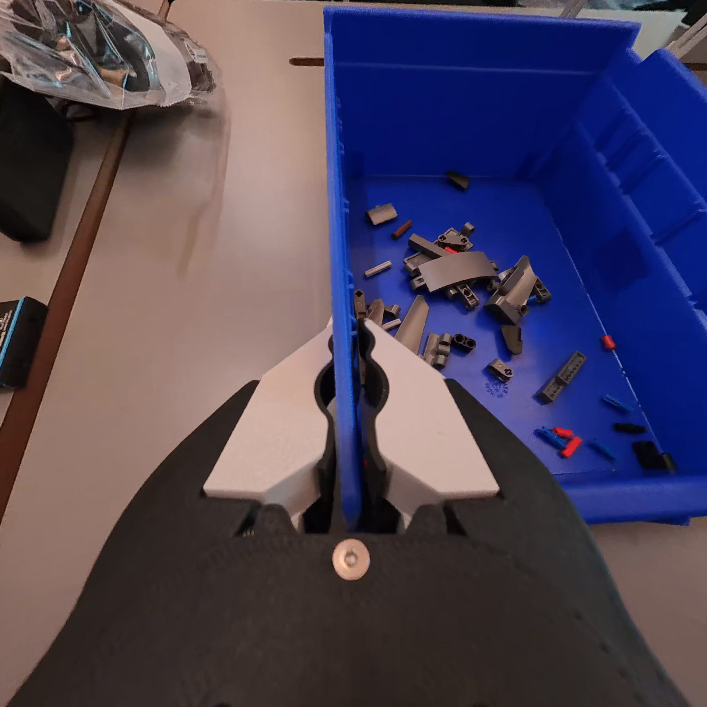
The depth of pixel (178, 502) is 0.061 meters.
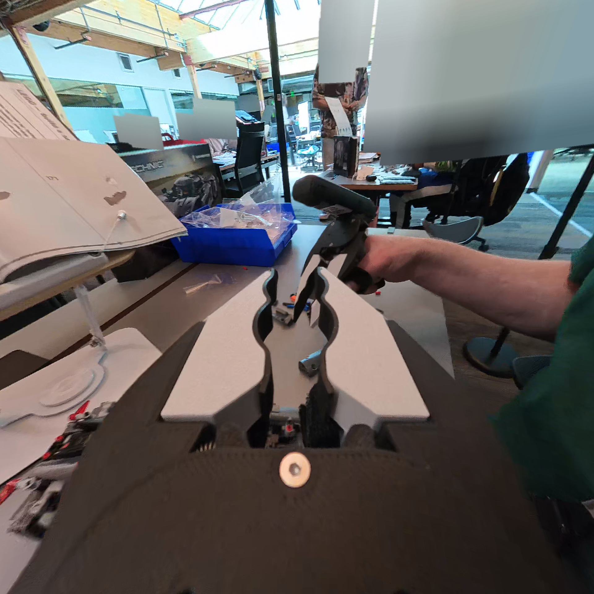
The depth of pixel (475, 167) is 1.691 meters.
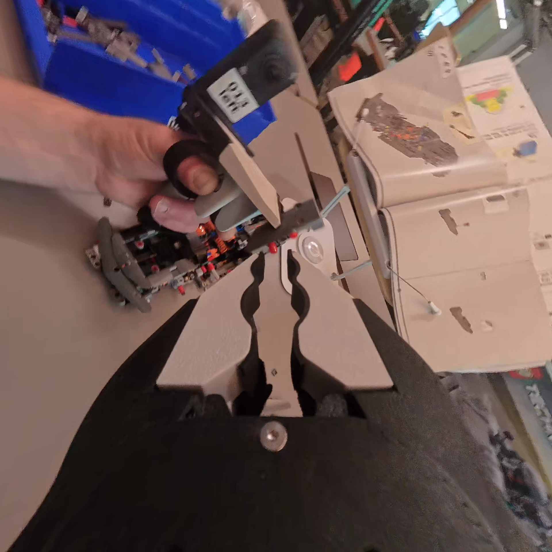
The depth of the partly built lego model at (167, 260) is 0.280 meters.
